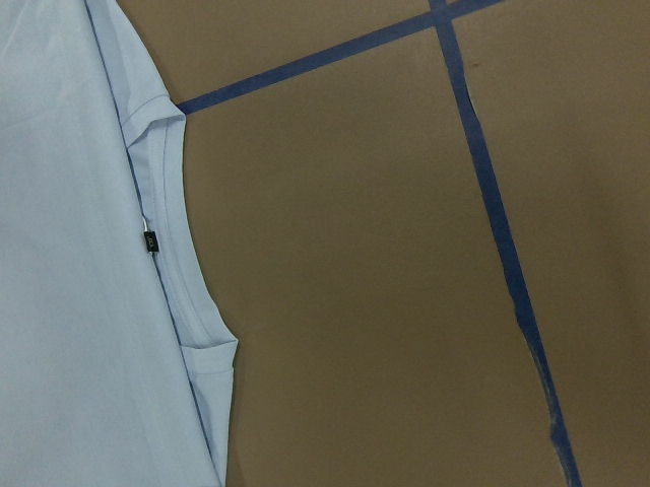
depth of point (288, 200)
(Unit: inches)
About 12 in
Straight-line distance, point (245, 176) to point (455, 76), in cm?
About 15 cm
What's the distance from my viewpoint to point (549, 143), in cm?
About 27 cm
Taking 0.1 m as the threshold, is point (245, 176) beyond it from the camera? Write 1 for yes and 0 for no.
1
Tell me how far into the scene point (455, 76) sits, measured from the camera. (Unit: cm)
About 29 cm
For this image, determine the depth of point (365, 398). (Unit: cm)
About 29 cm
